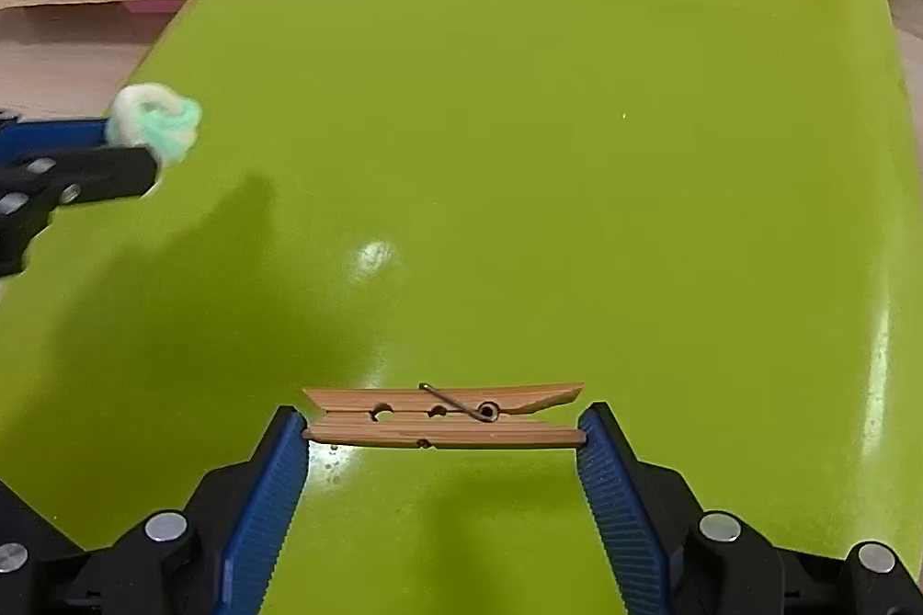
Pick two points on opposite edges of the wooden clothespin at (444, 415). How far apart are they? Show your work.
Physical size ≈ 1.3 cm
Edges: (444, 390), (444, 447)
Size in the image = 447 - 390 = 57 px
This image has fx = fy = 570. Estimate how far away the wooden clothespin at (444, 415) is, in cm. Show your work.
Distance = focal length × physical size / size in the image = 570 × 1.3 / 57 = 13.0 cm
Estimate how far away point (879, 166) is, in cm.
20.9
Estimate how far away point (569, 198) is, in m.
0.215
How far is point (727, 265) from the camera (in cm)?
19.7
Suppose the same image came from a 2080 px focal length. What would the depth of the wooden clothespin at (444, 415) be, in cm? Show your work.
Distance = focal length × physical size / size in the image = 2080 × 1.3 / 57 = 47.4 cm
